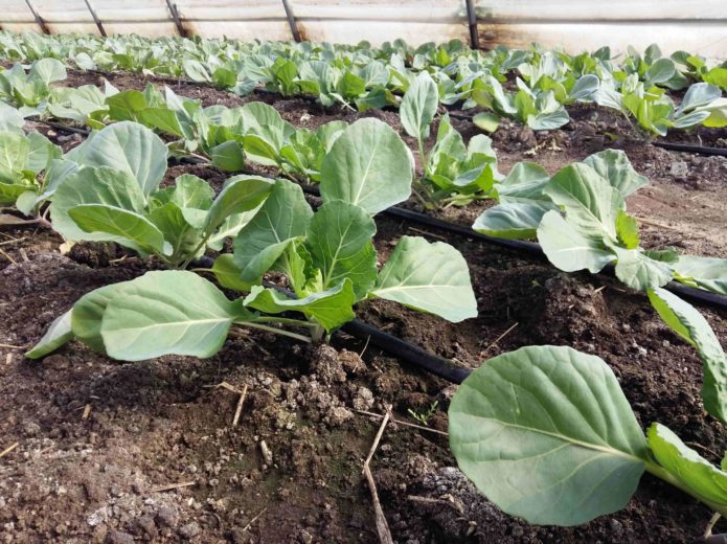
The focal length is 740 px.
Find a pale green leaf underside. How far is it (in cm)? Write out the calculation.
Pixel: (166, 317)
Endpoints: (100, 326), (239, 308)
Span in pixels = √((239 - 100)² + (326 - 308)²) = 140 px
True span ≈ 10.6 cm
Depth = focal length · true span / span in pixels = 740 · 10.6 / 140 = 56.0 cm
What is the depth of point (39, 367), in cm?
63.9
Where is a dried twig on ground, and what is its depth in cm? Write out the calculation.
Pixel: (403, 423)
Endpoints: (354, 410), (448, 434)
Span in pixels = √((448 - 354)² + (434 - 410)²) = 97 px
True span ≈ 7.9 cm
Depth = focal length · true span / span in pixels = 740 · 7.9 / 97 = 60.3 cm
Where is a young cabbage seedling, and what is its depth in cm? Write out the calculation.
Pixel: (291, 251)
Endpoints: (30, 355), (448, 245)
Span in pixels = √((448 - 30)² + (355 - 245)²) = 432 px
True span ≈ 36.3 cm
Depth = focal length · true span / span in pixels = 740 · 36.3 / 432 = 62.2 cm
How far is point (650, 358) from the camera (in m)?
0.654
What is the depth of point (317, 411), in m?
0.602
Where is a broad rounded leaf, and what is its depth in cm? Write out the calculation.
Pixel: (547, 436)
Endpoints: (459, 388), (637, 482)
Span in pixels = √((637 - 459)² + (482 - 388)²) = 201 px
True span ≈ 13.2 cm
Depth = focal length · true span / span in pixels = 740 · 13.2 / 201 = 48.6 cm
